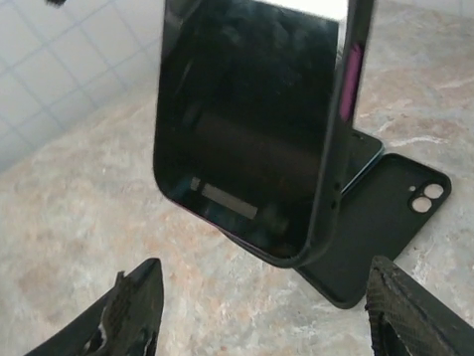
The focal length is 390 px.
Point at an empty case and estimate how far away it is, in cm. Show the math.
Pixel: (389, 224)
Edges: (316, 289), (423, 165)
Size in the image = √((423 - 316)² + (289 - 165)²) = 164 px
True size ≈ 15.1 cm
Depth = focal length × true size / size in the image = 390 × 15.1 / 164 = 35.9 cm
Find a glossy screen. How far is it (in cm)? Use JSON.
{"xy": [259, 66], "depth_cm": 10.5}
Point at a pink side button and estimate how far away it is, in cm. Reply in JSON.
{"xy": [347, 86], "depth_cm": 9.1}
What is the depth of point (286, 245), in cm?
10.5
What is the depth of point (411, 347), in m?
0.07
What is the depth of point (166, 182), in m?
0.14
